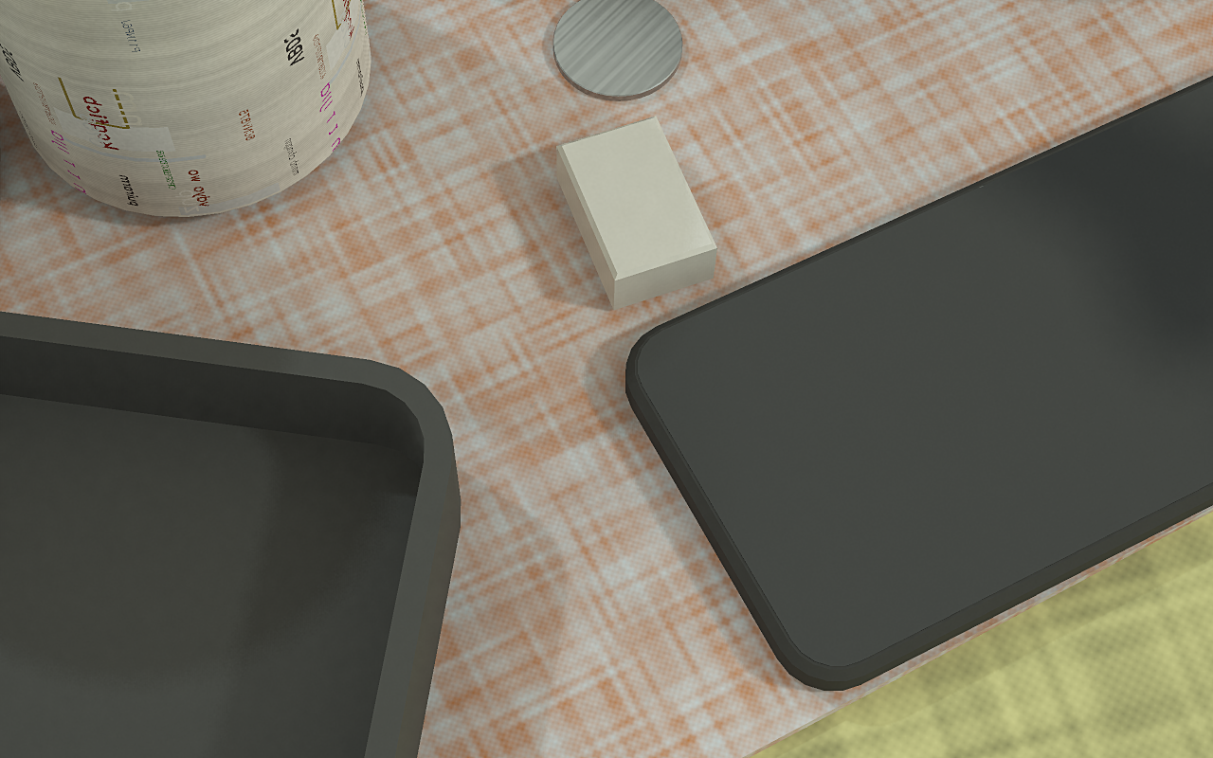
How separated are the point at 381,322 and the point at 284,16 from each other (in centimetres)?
6.0

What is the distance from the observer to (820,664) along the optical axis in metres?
0.311

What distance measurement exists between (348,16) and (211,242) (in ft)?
0.164

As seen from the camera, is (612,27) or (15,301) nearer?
(15,301)

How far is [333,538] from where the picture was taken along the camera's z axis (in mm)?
325

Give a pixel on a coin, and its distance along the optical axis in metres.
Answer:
(617, 47), 0.373 metres

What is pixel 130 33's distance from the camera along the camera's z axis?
0.302 metres

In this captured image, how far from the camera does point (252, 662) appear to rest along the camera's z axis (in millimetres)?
315

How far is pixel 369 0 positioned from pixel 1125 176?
150 millimetres

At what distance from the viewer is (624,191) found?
1.136ft

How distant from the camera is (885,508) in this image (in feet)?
1.061

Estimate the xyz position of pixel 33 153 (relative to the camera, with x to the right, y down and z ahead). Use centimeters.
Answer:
(-10.8, -4.3, 36.3)

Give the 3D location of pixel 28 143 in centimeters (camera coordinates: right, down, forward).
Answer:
(-10.9, -4.5, 36.4)

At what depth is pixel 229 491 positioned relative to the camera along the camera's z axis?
0.329 metres

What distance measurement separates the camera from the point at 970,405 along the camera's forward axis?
332mm

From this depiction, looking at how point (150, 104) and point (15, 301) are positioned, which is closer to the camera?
point (150, 104)

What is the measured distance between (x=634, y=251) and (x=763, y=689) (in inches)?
3.15

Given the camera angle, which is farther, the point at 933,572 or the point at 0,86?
the point at 0,86
